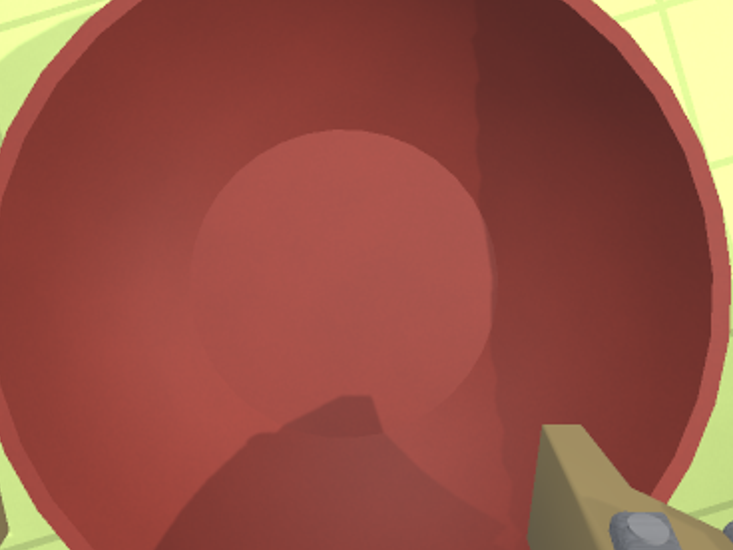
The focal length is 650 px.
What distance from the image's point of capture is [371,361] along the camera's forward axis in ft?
0.450

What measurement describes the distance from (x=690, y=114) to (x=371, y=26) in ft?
0.240

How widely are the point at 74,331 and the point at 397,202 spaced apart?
6.8 cm

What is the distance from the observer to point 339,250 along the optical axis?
0.444 ft

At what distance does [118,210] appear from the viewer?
121 mm

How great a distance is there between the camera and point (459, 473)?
131 mm

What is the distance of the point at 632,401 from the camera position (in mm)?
119

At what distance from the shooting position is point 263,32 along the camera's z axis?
116 millimetres

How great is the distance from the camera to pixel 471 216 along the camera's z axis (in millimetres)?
137

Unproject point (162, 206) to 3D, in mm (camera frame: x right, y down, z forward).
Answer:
(-40, -14, 127)

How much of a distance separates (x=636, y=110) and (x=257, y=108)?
0.068m

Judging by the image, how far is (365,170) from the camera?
135 mm

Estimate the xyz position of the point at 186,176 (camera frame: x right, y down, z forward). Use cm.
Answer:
(-3.6, -2.0, 12.8)

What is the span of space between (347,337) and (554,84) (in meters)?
0.063

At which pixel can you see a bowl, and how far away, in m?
[343,277], 0.136 m
